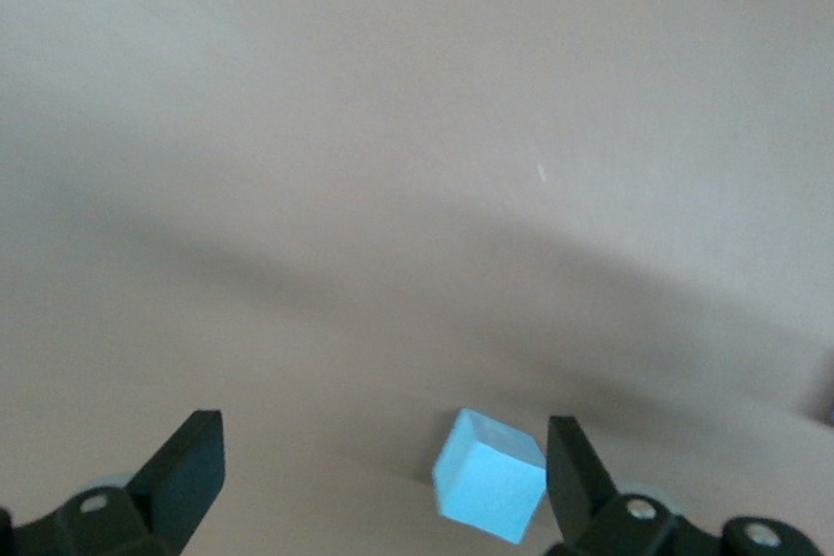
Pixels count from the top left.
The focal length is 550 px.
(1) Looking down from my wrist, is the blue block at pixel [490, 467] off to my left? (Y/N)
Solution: N
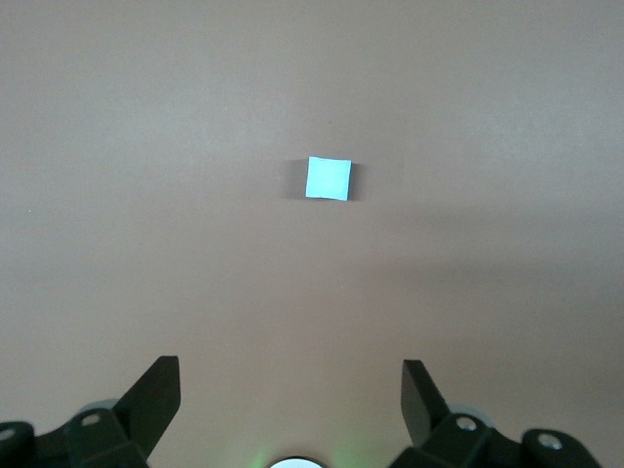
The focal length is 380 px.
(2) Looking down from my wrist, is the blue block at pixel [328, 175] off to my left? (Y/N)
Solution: N
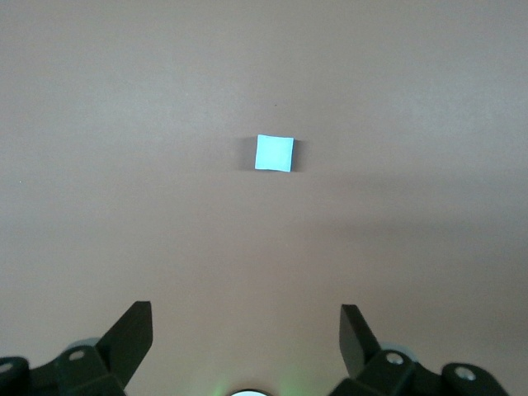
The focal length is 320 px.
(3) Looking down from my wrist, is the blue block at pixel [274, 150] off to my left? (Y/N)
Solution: N
